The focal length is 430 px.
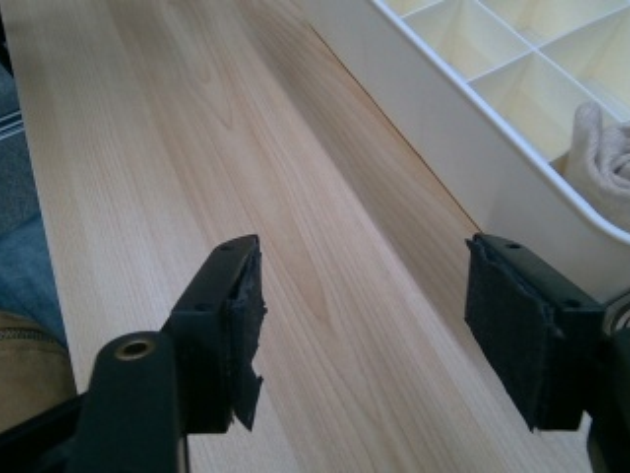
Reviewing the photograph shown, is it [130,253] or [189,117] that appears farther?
[189,117]

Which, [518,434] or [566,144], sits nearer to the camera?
[518,434]

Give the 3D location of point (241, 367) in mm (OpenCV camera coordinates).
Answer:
(-13, 23, 76)

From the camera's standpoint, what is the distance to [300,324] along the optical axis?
20.9 centimetres

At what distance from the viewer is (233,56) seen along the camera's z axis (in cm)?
30.8

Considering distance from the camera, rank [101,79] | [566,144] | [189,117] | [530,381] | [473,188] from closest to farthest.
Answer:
[530,381] → [473,188] → [566,144] → [189,117] → [101,79]

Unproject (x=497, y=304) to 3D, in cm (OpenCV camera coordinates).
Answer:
(3.6, 1.4, 8.4)

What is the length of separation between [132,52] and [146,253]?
6.90 inches

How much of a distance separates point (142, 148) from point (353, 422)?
0.681 ft

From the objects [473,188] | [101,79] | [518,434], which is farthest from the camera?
[101,79]

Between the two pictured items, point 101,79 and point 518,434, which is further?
point 101,79

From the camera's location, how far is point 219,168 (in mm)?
261

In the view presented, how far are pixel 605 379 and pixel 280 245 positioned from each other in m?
0.179

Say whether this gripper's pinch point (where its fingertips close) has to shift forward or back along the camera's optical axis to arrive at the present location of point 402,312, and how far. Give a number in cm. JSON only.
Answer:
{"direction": "forward", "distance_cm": 9.4}

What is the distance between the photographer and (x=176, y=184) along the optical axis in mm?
259

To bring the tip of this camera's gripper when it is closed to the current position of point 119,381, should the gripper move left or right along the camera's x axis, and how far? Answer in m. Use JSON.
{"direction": "left", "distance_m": 0.040}

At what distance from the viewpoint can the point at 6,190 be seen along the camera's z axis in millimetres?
1134

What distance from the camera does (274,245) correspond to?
231mm

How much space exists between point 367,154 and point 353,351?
0.116 m

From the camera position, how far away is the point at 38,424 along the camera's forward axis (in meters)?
0.063

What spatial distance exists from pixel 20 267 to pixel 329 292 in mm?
284

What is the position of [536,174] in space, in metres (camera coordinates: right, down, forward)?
(0.078, -0.022, 0.148)

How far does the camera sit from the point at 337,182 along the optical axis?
9.67 inches

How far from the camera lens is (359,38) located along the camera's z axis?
0.236 m

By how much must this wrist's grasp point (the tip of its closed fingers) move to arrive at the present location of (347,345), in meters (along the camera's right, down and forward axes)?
(0.003, 0.045, 0.090)

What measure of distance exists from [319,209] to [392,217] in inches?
1.59

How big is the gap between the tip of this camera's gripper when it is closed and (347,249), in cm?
11.3
